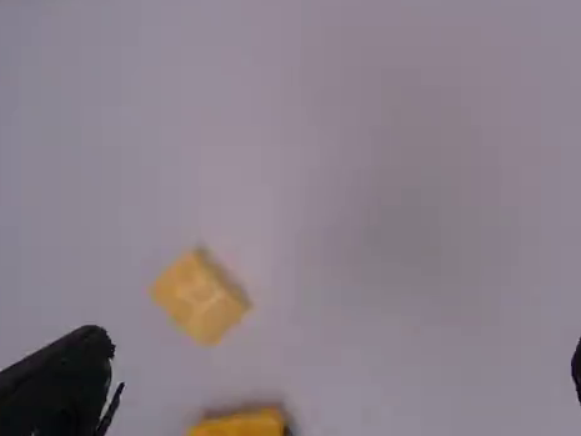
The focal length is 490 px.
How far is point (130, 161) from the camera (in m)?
0.298
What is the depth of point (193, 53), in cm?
30.3
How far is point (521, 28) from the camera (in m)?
0.305
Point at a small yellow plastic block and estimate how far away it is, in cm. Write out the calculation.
Location: (193, 290)
Edges: (171, 265), (228, 328)
Span in the image = sqrt((228 - 171)^2 + (328 - 265)^2) = 85 px
Real span ≈ 4.9 cm
Distance from the camera = focal length * real span / span in the image = 490 * 4.9 / 85 = 28.2 cm
